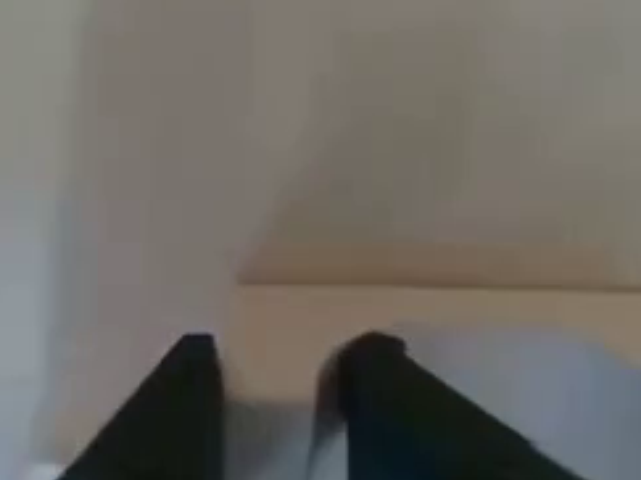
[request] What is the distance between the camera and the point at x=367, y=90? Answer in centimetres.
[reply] 10 centimetres
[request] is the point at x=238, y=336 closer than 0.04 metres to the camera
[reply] no
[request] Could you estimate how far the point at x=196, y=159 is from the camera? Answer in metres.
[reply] 0.10 metres
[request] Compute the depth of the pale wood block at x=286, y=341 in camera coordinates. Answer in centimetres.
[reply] 10 centimetres
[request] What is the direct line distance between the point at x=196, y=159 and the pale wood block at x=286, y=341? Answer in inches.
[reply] 1 inch
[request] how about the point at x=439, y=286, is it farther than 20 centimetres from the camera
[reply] no
